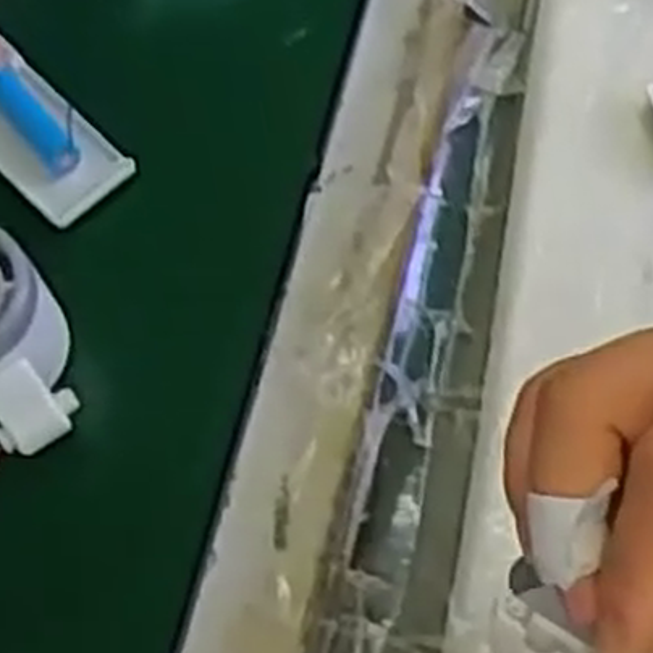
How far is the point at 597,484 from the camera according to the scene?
251mm

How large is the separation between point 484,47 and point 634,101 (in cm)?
6.6

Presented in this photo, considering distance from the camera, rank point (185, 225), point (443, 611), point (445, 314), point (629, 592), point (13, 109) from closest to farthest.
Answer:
point (629, 592) < point (443, 611) < point (445, 314) < point (13, 109) < point (185, 225)

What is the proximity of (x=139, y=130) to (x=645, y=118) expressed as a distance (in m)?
0.229

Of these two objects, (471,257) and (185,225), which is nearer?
(471,257)

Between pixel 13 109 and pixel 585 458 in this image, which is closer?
pixel 585 458

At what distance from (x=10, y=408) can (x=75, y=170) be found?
11.3 cm

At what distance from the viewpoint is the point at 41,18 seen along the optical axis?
58.4cm

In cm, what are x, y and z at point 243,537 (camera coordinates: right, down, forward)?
(-3.0, 7.6, 45.8)

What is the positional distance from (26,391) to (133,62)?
20.6 centimetres

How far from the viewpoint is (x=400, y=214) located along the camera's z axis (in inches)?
19.37

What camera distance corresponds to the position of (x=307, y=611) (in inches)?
17.24

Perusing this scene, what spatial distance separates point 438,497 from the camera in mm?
457

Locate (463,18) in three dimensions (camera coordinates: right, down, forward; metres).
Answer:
(0.057, -0.124, 0.538)

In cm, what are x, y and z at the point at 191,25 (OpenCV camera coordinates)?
(-6.1, -13.7, 62.3)

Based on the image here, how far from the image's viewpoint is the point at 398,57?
53.6cm

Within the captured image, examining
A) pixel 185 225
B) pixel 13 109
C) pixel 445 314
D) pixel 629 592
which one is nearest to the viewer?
pixel 629 592

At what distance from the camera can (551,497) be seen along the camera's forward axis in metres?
0.253

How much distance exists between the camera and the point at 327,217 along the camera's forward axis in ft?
1.699

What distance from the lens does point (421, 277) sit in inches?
19.32

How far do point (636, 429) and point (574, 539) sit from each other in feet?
0.083

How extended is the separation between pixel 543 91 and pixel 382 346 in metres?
0.123

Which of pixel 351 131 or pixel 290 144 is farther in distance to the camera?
pixel 290 144
